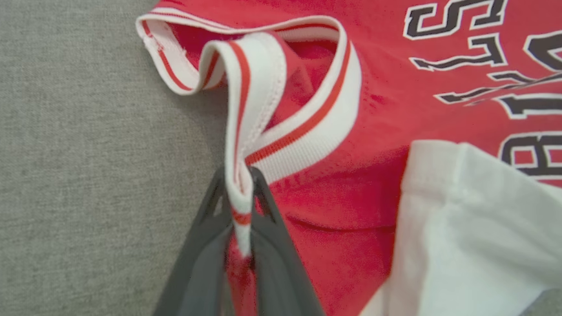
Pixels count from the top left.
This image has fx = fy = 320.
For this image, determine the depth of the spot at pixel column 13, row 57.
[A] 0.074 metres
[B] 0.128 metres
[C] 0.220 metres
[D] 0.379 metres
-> B
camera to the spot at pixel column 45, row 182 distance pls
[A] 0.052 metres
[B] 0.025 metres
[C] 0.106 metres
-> C
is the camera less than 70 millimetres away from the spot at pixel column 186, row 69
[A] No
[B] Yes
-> A
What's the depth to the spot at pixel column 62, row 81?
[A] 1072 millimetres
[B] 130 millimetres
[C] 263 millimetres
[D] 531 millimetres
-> B
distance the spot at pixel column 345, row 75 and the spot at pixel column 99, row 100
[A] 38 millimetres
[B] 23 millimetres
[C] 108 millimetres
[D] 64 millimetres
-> C
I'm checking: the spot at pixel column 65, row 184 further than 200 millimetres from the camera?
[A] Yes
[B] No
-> B
